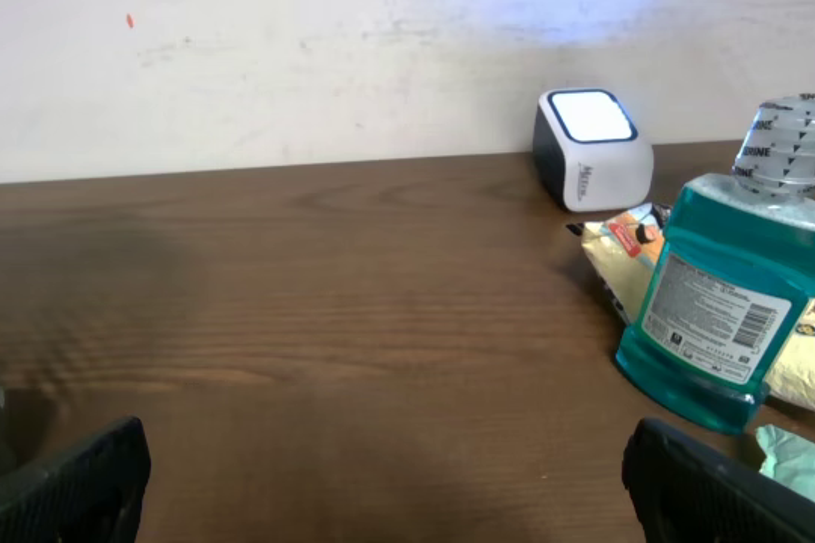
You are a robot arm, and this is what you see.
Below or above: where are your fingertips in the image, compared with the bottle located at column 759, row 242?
below
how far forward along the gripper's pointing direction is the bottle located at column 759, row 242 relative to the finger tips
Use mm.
133 millimeters
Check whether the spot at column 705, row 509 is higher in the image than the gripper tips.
no
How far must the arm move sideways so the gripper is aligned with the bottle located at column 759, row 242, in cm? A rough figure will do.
right 17 centimeters
